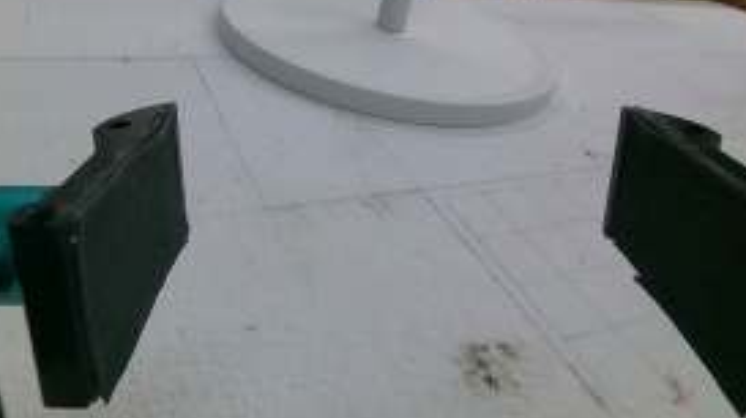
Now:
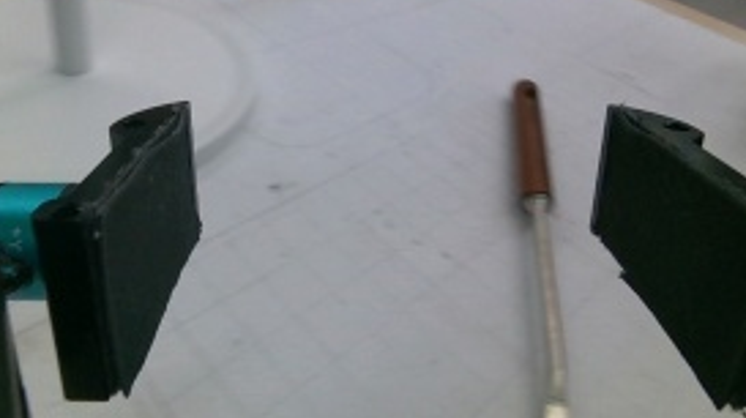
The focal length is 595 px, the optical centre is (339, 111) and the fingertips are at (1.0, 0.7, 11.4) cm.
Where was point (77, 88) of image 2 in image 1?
[395, 42]
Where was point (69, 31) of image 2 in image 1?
out of view
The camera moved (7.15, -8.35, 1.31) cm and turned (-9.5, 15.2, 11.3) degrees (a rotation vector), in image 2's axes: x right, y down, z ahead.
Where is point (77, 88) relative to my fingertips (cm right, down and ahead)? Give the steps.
Match in image 1: (395, 42)
Lens distortion: small
With the camera's turn undone = (395, 42) rotated by (9.5, -15.2, -11.3) degrees = (210, -57)
Shift in y = -57 − 88 = -145 px
Pixels from centre = -57 − 111 = -168 px
Depth = (focal length × move down − pixels from centre × move ahead) ÷ shift = (595 × (-8.35) − (-168) × 1.31) ÷ (-145) = (-4968.25 − (-220.08)) ÷ (-145) = -4748.17 ÷ (-145) = 32.7 cm
Right of the camera = (x − centre x) × depth ÷ focal length = (77 − 339) × 32.7 ÷ 595 = -14.4 cm
Down from the camera = (y − centre y) × depth ÷ focal length = (88 − 111) × 32.7 ÷ 595 = -1.3 cm
Offset = (right, down, depth) − fingertips = (-14.4, -1.3, 32.7) − (1.0, 0.7, 11.4) = (-15.4, -2.0, 21.3) cm
Would closing now pinch that exact spot? no
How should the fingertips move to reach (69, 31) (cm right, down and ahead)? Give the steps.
Match in image 1: out of view, so can't triangulate
Estimated depth ≈ 32.2 cm
Right of the camera = (x − centre x) × depth ÷ focal length = (69 − 339) × 32.2 ÷ 595 = -14.6 cm
Down from the camera = (y − centre y) × depth ÷ focal length = (31 − 111) × 32.2 ÷ 595 = -4.3 cm
Offset = (right, down, depth) − fingertips = (-14.6, -4.3, 32.2) − (1.0, 0.7, 11.4) = (-15.6, -5.0, 20.8) cm
Would closing now pinch that exact spot? no
